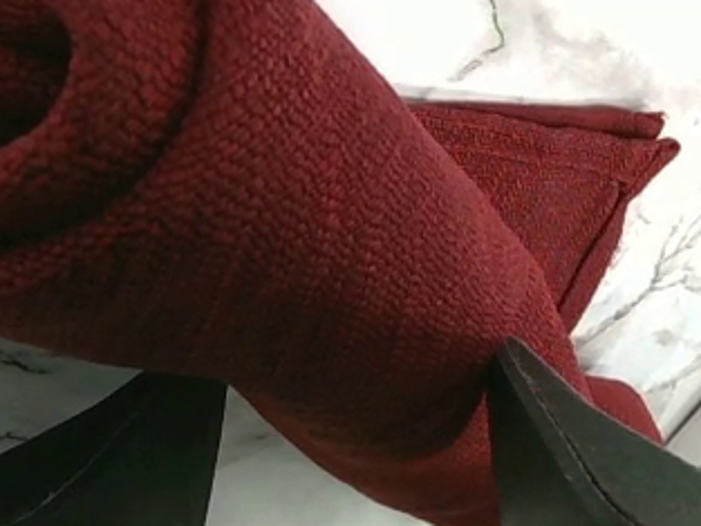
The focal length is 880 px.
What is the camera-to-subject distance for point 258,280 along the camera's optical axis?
94mm

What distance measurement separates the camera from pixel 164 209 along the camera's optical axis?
8.0 cm

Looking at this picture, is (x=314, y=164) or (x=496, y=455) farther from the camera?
(x=496, y=455)

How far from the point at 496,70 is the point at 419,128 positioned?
4.6 cm

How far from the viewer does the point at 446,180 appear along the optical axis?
0.12 m

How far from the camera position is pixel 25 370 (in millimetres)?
132

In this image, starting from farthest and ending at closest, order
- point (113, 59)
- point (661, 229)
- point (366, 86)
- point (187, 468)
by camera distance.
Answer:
point (661, 229) > point (187, 468) > point (366, 86) > point (113, 59)

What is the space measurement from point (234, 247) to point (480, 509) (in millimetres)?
110

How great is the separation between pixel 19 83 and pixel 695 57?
164 mm

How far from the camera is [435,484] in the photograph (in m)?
0.16

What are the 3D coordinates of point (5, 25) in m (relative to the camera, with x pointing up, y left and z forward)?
(0.020, 0.029, 0.074)

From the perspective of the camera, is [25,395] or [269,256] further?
[25,395]

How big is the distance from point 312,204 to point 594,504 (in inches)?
1.60

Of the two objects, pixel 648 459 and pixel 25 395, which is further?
pixel 25 395

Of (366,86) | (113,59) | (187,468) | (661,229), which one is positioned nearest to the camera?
(113,59)

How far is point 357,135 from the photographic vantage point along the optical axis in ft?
0.32

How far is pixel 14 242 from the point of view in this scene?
0.08 meters

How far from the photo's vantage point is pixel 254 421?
177 millimetres

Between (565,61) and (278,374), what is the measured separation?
0.09m

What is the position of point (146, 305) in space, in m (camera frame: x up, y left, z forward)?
(-0.004, 0.020, 0.088)

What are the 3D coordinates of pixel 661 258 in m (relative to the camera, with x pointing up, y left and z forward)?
(0.001, -0.092, 0.254)

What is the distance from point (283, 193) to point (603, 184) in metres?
0.13

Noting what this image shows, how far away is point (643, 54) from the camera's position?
0.18 metres
